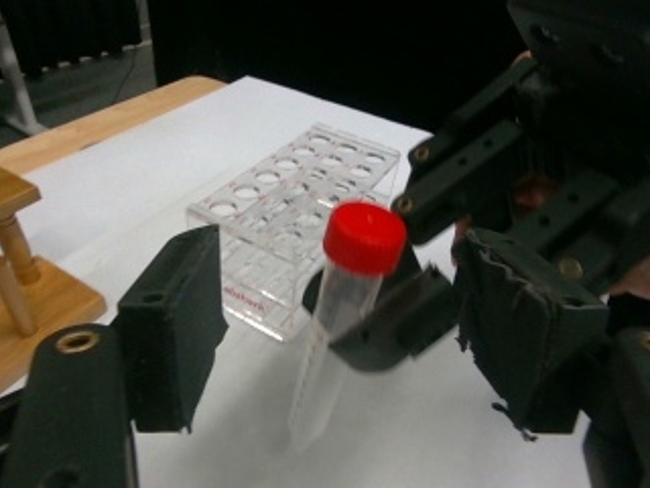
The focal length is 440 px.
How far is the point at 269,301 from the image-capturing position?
0.277 metres

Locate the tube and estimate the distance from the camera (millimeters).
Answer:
(364, 236), 112 millimeters

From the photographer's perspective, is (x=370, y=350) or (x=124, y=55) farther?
(x=124, y=55)

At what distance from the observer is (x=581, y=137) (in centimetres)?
13.9

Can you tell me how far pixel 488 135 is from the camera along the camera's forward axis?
15.9cm

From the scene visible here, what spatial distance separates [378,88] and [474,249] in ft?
3.484

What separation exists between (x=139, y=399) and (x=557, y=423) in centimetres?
7.4

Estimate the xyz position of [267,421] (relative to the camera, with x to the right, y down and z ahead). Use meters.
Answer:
(-0.032, 0.098, 0.241)

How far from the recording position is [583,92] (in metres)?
0.148

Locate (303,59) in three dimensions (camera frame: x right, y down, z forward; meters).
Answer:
(-0.061, -0.512, 1.227)

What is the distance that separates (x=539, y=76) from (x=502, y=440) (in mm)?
192

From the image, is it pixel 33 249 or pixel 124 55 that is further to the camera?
pixel 124 55

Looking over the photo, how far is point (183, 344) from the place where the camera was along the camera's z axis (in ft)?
0.263

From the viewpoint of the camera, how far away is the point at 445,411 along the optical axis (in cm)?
26.0

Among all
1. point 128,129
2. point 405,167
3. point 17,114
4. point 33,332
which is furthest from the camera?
point 17,114

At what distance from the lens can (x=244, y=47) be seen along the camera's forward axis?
1.399 meters

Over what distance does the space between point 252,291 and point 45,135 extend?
1.235ft

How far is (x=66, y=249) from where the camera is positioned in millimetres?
323
